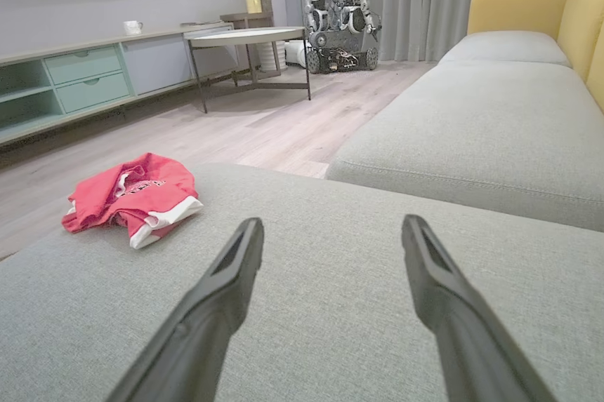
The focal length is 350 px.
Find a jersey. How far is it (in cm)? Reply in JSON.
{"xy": [134, 196], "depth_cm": 44.0}
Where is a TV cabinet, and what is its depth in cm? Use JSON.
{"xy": [33, 88], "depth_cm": 174.1}
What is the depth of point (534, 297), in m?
0.293
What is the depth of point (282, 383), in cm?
25.0
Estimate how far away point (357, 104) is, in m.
2.312
